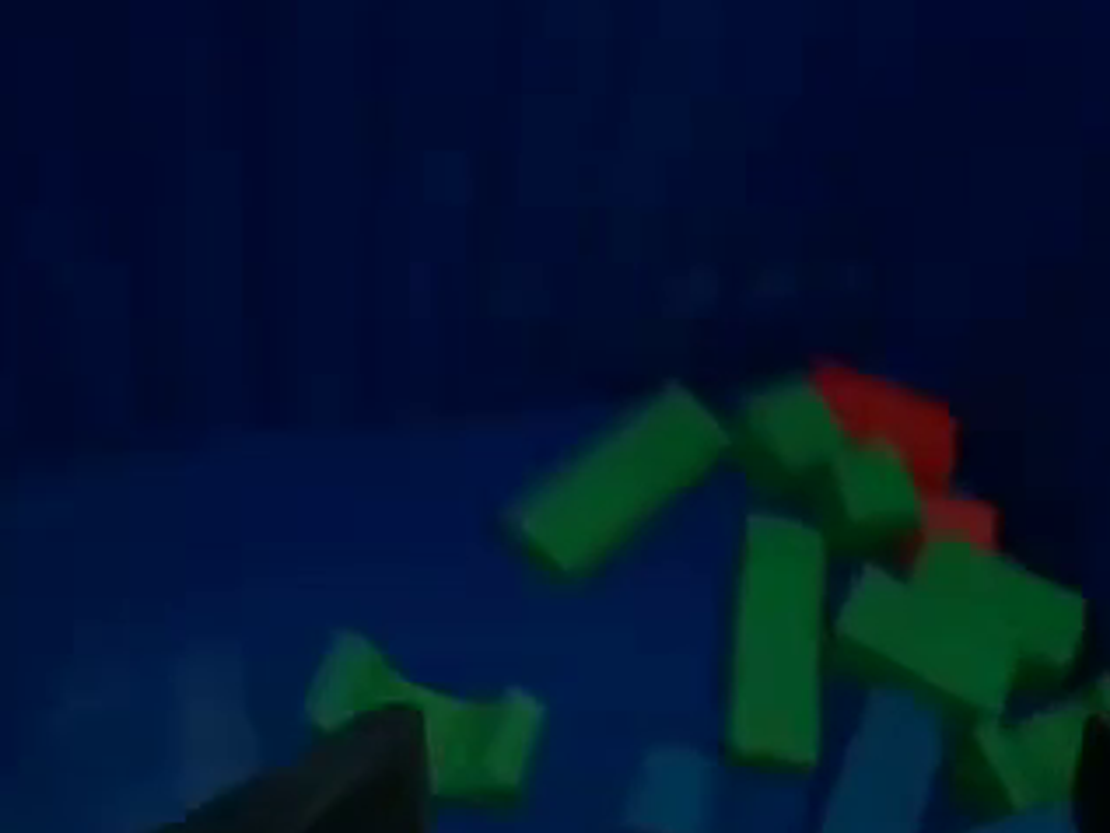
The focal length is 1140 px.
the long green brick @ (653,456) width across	33 mm
